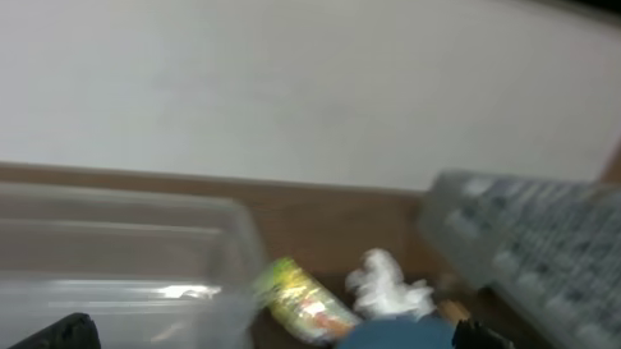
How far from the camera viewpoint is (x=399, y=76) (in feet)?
2.266

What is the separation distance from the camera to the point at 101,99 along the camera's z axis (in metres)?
0.535

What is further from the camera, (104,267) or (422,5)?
(422,5)

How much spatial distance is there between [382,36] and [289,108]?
17.8cm

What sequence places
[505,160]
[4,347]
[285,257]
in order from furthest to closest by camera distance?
1. [505,160]
2. [285,257]
3. [4,347]

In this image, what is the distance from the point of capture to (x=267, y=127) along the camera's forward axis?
64.4 cm

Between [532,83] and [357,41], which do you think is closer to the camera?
[357,41]

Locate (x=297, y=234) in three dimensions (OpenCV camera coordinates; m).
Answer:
(-0.019, 0.081, 0.557)

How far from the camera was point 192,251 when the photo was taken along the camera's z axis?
38.4 centimetres

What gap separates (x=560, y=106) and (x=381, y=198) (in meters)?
0.422

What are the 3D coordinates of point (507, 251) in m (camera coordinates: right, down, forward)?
(0.240, 0.094, 0.523)

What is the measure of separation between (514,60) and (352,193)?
14.55 inches

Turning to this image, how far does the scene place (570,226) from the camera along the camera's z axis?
69.2 centimetres

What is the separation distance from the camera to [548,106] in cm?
84.4

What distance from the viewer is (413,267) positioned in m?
0.556

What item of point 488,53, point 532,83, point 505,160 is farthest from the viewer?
point 505,160

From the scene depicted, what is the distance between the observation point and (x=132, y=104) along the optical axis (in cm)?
55.3

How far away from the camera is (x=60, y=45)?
0.492 meters

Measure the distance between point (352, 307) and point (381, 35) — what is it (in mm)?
412

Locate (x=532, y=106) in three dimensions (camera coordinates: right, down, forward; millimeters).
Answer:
(420, -128, 828)

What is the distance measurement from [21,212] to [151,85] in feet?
0.918

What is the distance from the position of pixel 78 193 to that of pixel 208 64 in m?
0.297

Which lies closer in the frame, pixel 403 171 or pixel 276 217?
pixel 276 217
